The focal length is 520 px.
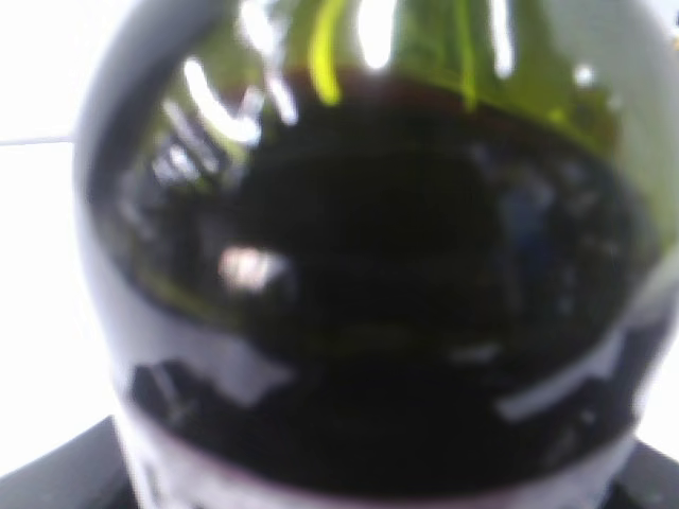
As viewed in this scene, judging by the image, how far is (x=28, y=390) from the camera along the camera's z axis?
0.642ft

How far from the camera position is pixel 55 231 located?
0.277 meters

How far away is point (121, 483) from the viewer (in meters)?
0.067

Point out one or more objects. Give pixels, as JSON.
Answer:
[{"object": "bottle", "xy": [371, 264]}]

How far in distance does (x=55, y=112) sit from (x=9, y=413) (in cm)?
24.6

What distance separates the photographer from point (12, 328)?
22.1cm

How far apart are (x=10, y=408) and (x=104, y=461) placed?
150 millimetres

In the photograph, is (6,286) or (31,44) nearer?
(6,286)

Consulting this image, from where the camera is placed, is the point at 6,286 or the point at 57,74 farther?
the point at 57,74

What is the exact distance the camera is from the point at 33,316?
0.227m

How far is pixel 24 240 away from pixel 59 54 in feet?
0.474

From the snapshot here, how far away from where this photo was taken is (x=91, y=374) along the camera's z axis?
0.670 ft

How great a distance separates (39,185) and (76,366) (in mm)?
154

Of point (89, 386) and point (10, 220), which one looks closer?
point (89, 386)

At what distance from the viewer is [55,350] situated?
0.698 feet

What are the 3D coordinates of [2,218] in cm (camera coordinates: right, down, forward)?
(-18.4, -1.1, 28.4)

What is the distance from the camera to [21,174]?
32.3 cm

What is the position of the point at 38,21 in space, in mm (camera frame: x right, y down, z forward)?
(-192, -137, 331)
